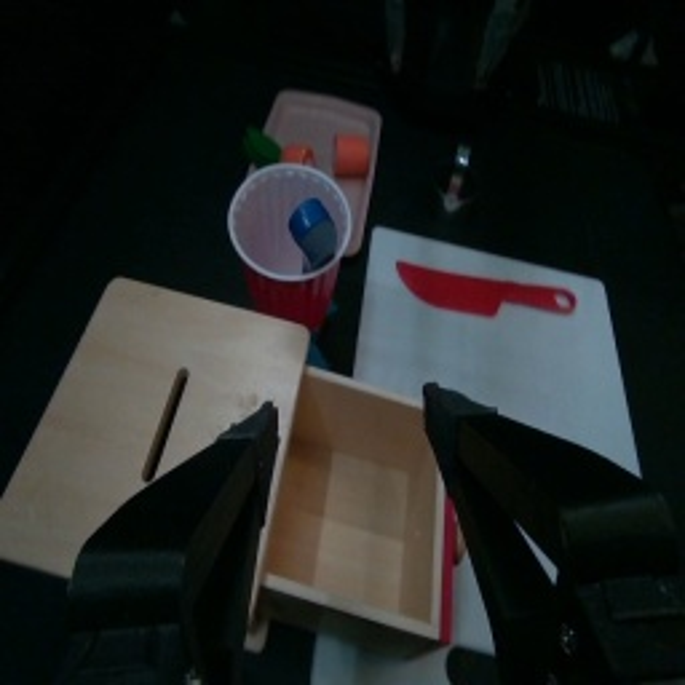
Question: What's the distance to the spot at pixel <153, 576> from the camera position? (in centimeters)
Answer: 6.9 centimeters

Question: How long would a straight line from the spot at pixel <161, 627> to the spot at pixel <581, 549> be? (in centimeters)
Answer: 7.2 centimeters

Question: If I'm looking through this camera, how far away is the spot at pixel <97, 568>? (in centimeters)
Answer: 7.0 centimeters

Question: Give the depth of the spot at pixel <97, 616> relative to the camera. (in centimeters)
Answer: 6.8 centimeters

Question: From where this photo was taken, how far away is the spot at pixel <161, 627>? (in centimeters)
Answer: 6.9 centimeters

Question: How far off is the spot at pixel <581, 549> from whoever took this picture? (in centimeters)
Answer: 7.1 centimeters

